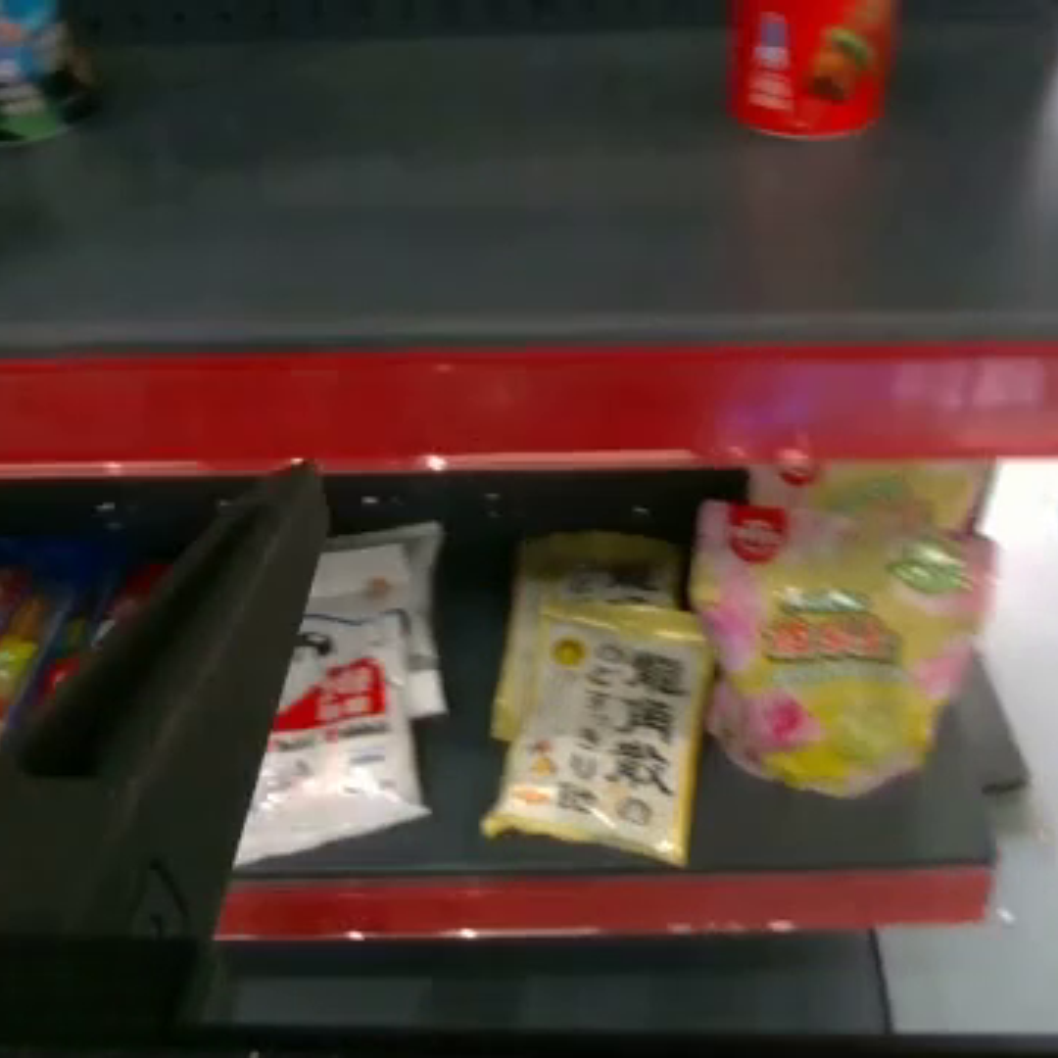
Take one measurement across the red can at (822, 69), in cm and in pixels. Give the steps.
Actual size ≈ 6.7 cm
Endpoints: (730, 69), (889, 69)
Size in the image = 889 - 730 = 159 px
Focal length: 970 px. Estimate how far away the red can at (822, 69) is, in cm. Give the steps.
Depth = focal length * actual size / size in the image = 970 * 6.7 / 159 = 40.9 cm
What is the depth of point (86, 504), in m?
0.80
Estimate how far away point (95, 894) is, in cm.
6.9
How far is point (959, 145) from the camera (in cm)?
41.8
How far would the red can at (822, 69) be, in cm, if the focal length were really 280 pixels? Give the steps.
Depth = focal length * actual size / size in the image = 280 * 6.7 / 159 = 11.8 cm
